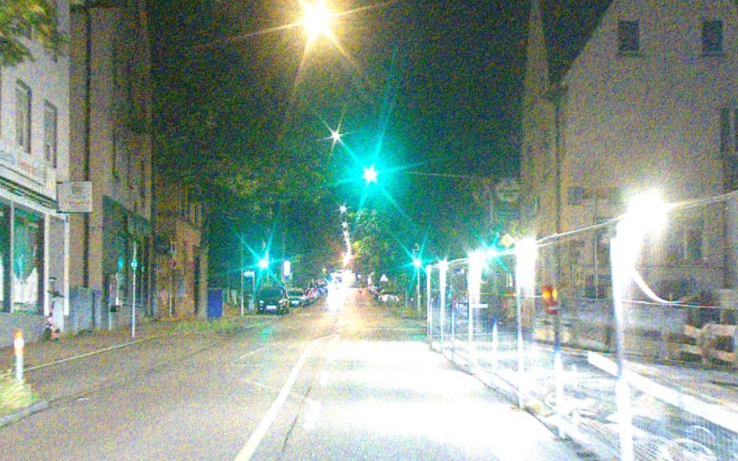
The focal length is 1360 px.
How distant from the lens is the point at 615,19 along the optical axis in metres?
43.3

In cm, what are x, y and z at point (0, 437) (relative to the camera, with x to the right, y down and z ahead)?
(-388, 207, 1421)

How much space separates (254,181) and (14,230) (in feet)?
49.8

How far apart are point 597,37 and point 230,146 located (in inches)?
509

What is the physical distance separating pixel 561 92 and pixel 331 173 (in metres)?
8.91

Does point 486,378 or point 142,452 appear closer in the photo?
point 142,452

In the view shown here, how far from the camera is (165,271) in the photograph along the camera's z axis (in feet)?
219

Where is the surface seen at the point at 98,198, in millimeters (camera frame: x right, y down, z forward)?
(-8811, -980, 44400)

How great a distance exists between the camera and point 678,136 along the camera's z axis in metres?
43.0

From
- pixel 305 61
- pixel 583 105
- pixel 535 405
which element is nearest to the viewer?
pixel 535 405

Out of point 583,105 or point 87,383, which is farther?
point 583,105

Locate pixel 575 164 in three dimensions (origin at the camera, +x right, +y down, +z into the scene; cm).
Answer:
(650, -198, 4292)

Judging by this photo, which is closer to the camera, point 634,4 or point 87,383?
point 87,383

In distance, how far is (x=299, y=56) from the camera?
46.8 metres

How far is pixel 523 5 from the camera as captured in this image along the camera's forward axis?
5201 cm

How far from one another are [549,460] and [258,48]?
34787 mm

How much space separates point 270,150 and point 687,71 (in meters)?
14.7

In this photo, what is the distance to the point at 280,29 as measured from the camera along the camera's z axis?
4574 cm

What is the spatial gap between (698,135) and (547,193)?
657 cm

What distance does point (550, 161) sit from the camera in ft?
159

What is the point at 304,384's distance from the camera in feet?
68.9

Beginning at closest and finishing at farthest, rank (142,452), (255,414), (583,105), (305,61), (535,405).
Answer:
(142,452) → (255,414) → (535,405) → (583,105) → (305,61)

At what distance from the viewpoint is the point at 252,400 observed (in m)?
18.2
